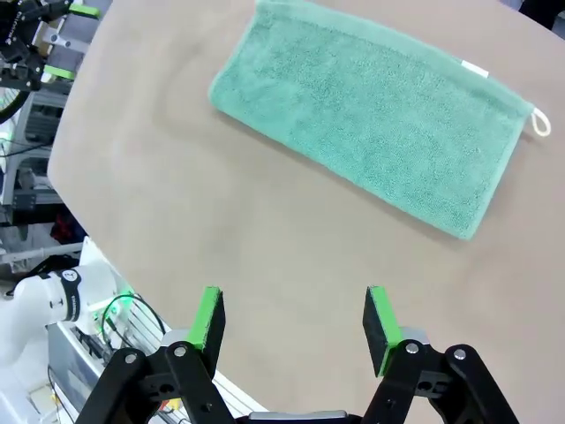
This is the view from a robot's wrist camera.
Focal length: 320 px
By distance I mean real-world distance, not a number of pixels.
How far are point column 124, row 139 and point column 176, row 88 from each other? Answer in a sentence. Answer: The segment joining point column 124, row 139 and point column 176, row 88 has a length of 5.2 inches.
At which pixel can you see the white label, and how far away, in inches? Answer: column 475, row 69, 10.6 inches
